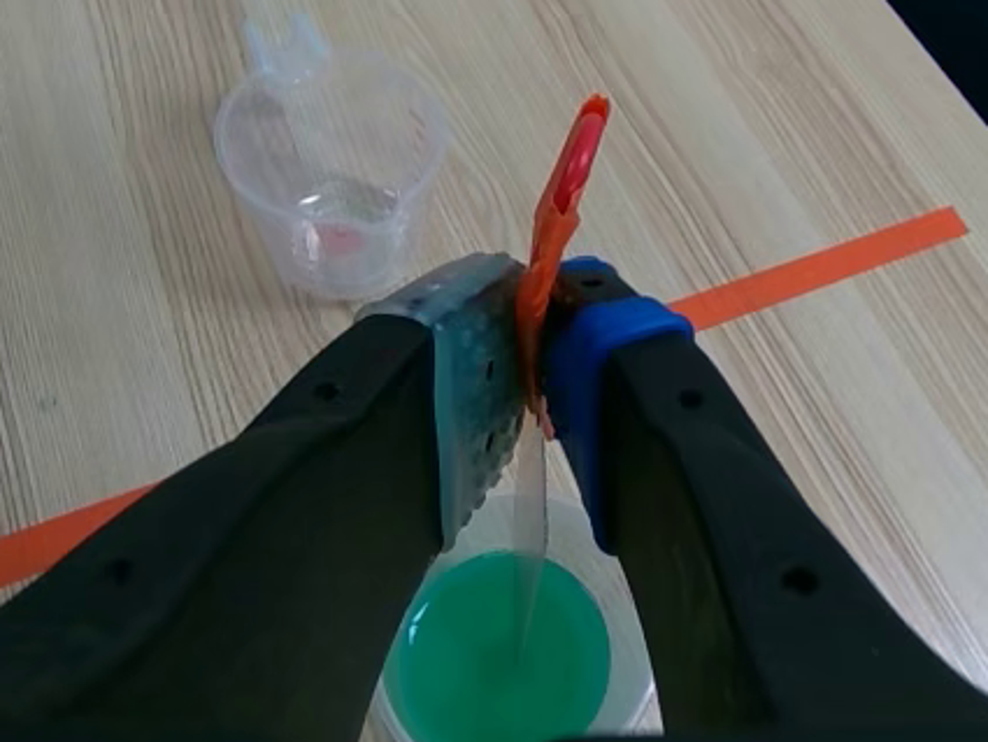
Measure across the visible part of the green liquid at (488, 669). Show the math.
Actual size ≈ 8.3 cm
Opposite edges: (407, 732), (588, 593)
Apparent size = √((588 − 407)² + (732 − 593)²) = 228 px
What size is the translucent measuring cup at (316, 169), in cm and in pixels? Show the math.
Actual size ≈ 10.4 cm
Opposite edges: (281, 272), (357, 53)
Apparent size = √((357 − 281)² + (272 − 53)²) = 232 px
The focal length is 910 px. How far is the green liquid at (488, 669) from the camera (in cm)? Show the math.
Distance from the camera = focal length × actual size / apparent size = 910 × 8.3 / 228 = 33.1 cm
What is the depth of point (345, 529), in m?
0.084
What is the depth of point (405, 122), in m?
0.416
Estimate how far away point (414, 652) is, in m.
0.349
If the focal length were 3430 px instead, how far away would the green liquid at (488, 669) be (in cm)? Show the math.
Distance from the camera = focal length × actual size / apparent size = 3430 × 8.3 / 228 = 124.9 cm
